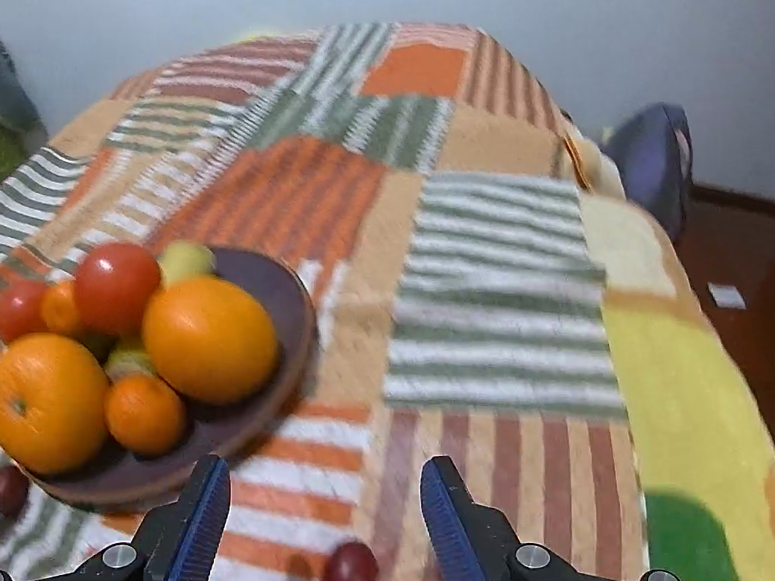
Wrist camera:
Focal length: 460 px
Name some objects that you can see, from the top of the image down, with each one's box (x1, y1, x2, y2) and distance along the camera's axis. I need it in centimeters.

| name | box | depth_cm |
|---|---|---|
| dark blue backpack | [601, 103, 692, 242] | 96.0 |
| green fruit | [158, 241, 215, 287] | 26.6 |
| red tomato | [74, 242, 161, 337] | 19.8 |
| brown plate | [34, 247, 316, 507] | 19.5 |
| orange fruit | [142, 276, 278, 405] | 19.0 |
| orange fruit | [41, 279, 87, 338] | 21.5 |
| green fruit | [104, 337, 156, 382] | 21.5 |
| orange fruit | [105, 374, 186, 457] | 19.1 |

